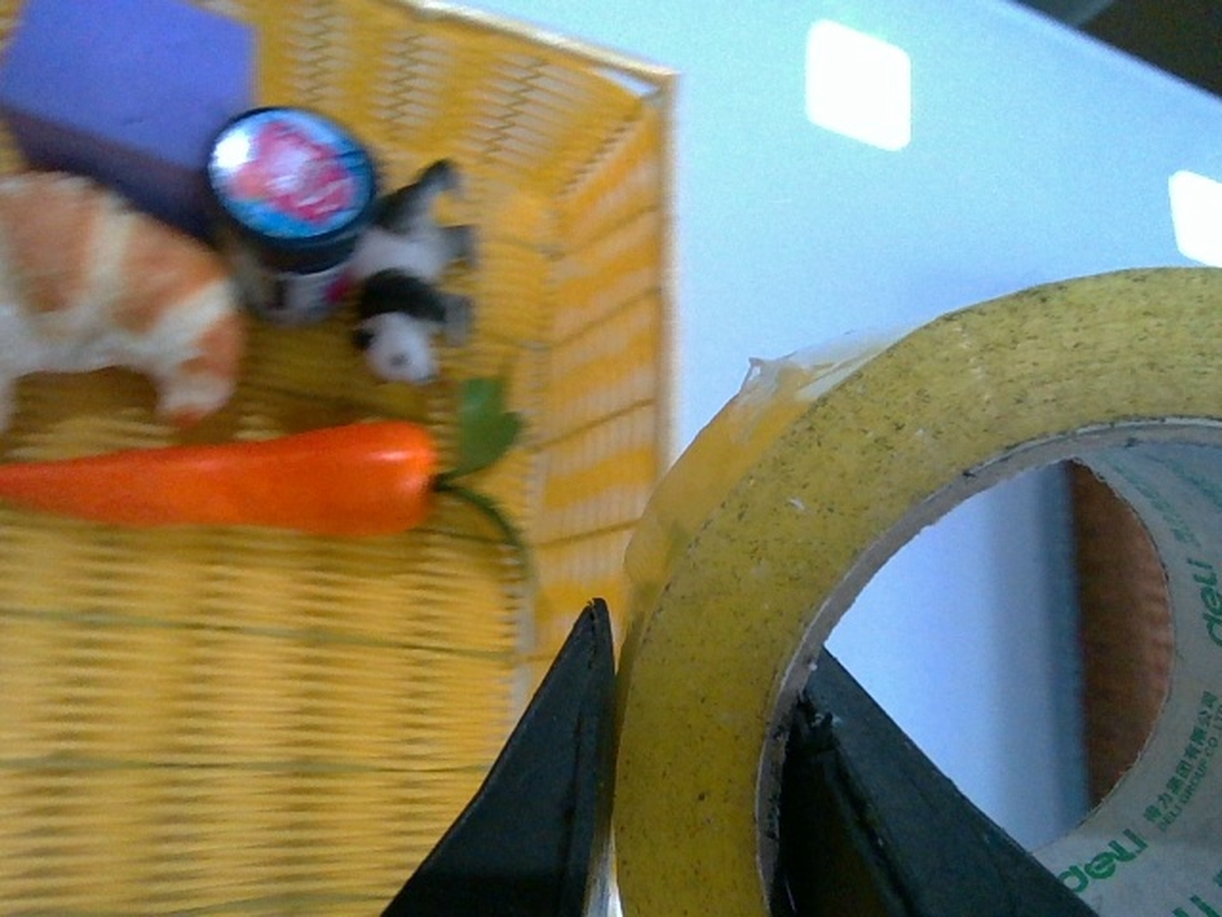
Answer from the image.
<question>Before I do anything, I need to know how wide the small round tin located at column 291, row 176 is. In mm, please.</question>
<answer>45 mm</answer>
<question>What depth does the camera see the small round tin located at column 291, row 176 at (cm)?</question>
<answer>22.0 cm</answer>
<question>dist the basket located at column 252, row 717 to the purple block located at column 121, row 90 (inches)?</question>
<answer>7.9 in</answer>
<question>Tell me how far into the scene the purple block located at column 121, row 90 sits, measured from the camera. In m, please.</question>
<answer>0.223 m</answer>
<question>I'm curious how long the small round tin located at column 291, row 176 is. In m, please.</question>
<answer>0.073 m</answer>
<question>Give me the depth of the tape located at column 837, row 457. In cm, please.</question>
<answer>7.4 cm</answer>
